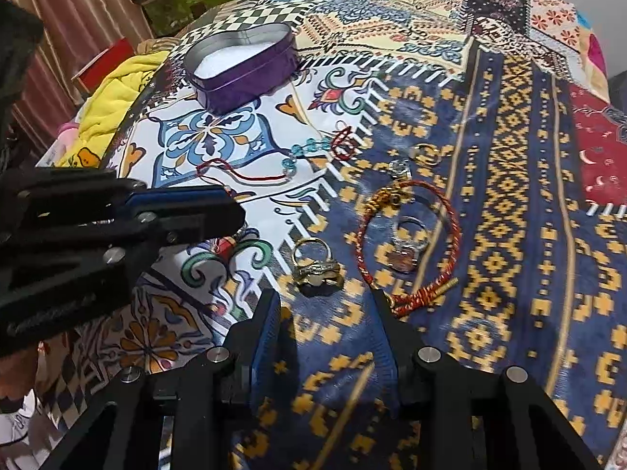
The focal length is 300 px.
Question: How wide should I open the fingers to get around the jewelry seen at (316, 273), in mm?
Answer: 22

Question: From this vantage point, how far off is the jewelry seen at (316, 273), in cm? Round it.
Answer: 14

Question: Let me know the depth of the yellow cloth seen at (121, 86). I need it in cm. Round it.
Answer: 43

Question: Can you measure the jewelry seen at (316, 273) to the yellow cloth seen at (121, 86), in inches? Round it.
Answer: 22

